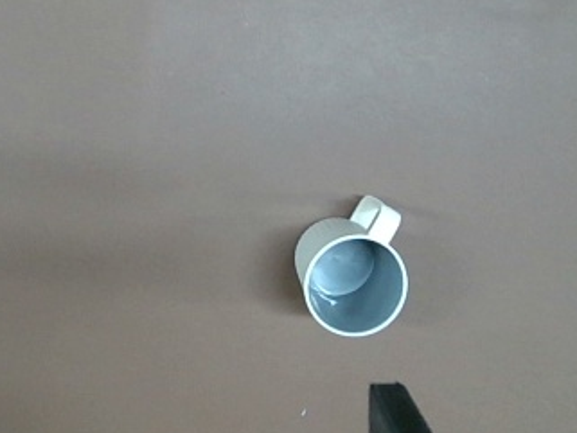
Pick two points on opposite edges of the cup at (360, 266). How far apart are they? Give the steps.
True size ≈ 9.1 cm
Edge pixels: (298, 274), (402, 261)
Apparent size = √((402 − 298)² + (274 − 261)²) = 105 px
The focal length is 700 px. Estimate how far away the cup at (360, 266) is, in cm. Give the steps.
Distance from the camera = focal length × true size ÷ apparent size = 700 × 9.1 ÷ 105 = 60.7 cm
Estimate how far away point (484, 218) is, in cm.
63.7
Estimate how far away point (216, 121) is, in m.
0.63
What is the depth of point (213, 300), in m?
0.65
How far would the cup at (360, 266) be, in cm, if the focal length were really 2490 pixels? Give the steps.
Distance from the camera = focal length × true size ÷ apparent size = 2490 × 9.1 ÷ 105 = 215.8 cm
